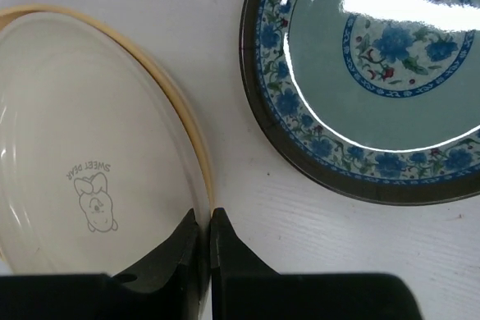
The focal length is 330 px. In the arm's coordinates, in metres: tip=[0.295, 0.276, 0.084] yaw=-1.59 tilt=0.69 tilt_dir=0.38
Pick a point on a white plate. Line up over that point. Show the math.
White plate: at (89, 175)
Spot straight below the gripper: (238, 182)
Error right in the picture ≈ -0.079 m
Error up in the picture ≈ 0.008 m
Picture right, in the arm's axes = (cos(yaw), sin(yaw)) = (cos(-1.59), sin(-1.59)) = (-0.019, -1.000)
Picture up, in the arm's axes = (-sin(yaw), cos(yaw)) = (1.000, -0.019)
Move = error right * picture right + error up * picture up = -0.079 * (-0.019, -1.000) + 0.008 * (1.000, -0.019) = (0.010, 0.079) m
Target = tip + move = (0.295, 0.276) + (0.010, 0.079) = (0.305, 0.355) m
Length of the move = sqrt(0.010^2 + 0.079^2) = 0.080 m
Lined up already (within 0.02 m)? 0.080 >= 0.02, so no
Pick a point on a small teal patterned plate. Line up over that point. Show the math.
Small teal patterned plate: at (361, 66)
Spot straight below the gripper: (238, 182)
Error right in the picture ≈ 0.064 m
Error up in the picture ≈ 0.066 m
Picture right, in the arm's axes = (cos(yaw), sin(yaw)) = (cos(-1.59), sin(-1.59)) = (-0.019, -1.000)
Picture up, in the arm's axes = (-sin(yaw), cos(yaw)) = (1.000, -0.019)
Move = error right * picture right + error up * picture up = 0.064 * (-0.019, -1.000) + 0.066 * (1.000, -0.019) = (0.065, -0.065) m
Target = tip + move = (0.295, 0.276) + (0.065, -0.065) = (0.360, 0.211) m
Length of the move = sqrt(0.065^2 + (-0.065)^2) = 0.092 m
Lined up already (within 0.02 m)? 0.092 >= 0.02, so no
